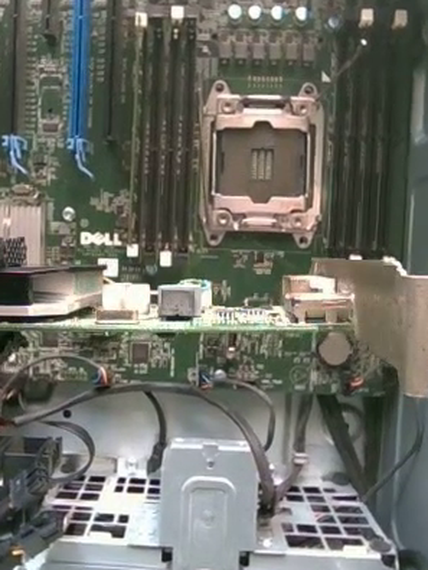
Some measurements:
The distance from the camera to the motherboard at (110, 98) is 35 cm.
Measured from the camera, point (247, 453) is 29 cm away.
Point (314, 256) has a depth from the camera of 36 cm.
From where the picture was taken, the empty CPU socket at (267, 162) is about 36 cm away.
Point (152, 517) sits 32 cm from the camera.
